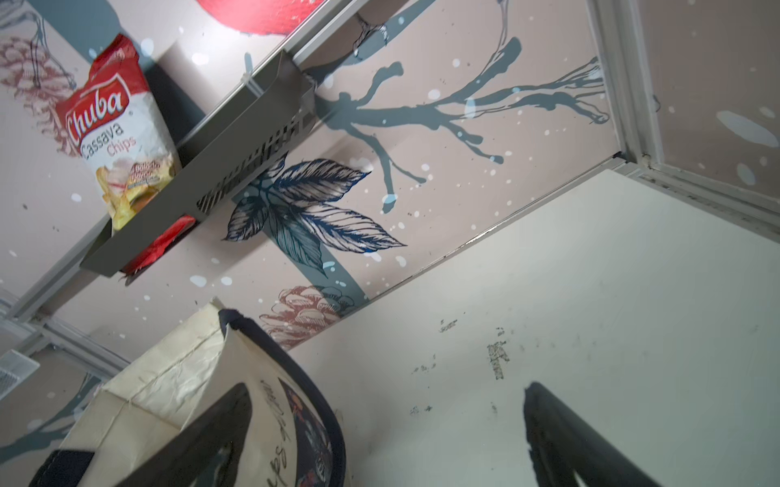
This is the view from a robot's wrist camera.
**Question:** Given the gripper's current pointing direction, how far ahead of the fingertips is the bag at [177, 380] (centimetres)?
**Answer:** Still 15.4cm.

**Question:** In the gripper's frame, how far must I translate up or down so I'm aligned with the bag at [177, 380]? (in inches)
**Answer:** Move 7.6in down.

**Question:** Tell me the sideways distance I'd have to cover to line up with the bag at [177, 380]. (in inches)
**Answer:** Around 9.8in left.

